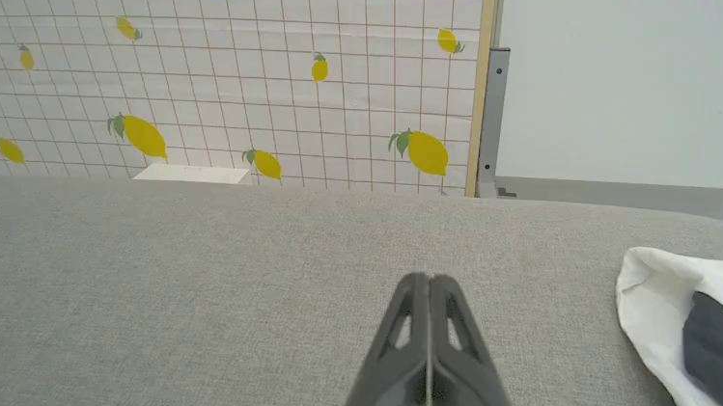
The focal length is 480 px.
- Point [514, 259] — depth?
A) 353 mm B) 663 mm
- A)
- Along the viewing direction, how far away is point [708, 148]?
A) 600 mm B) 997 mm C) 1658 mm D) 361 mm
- B)
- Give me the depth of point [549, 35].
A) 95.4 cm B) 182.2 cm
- A)
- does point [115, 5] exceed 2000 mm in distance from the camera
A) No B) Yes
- A)
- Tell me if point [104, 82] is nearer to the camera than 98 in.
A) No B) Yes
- B)
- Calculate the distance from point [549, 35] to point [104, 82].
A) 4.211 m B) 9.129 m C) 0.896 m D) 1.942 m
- C)
